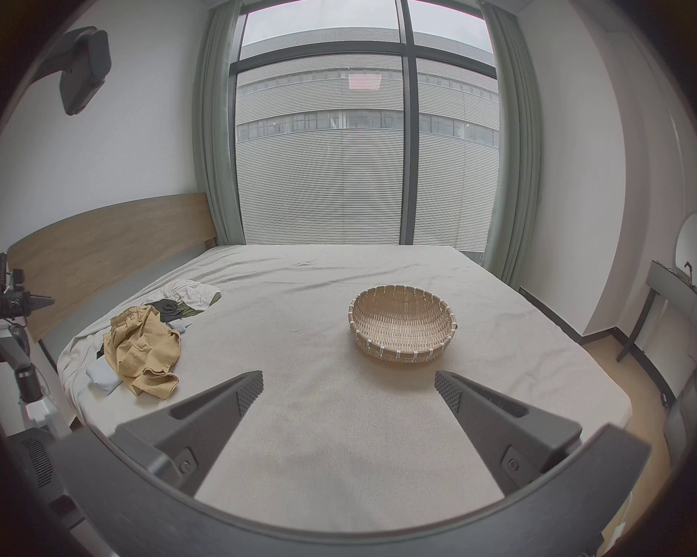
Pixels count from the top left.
pixel (231, 351) distance to camera:
42.8 centimeters.
distance camera to pixel (412, 218):
132.4 centimeters.
pixel (412, 116) or pixel (418, 356) nearer camera:
Pixel (418, 356).
nearest pick (pixel (459, 320), pixel (434, 173)):
Pixel (459, 320).
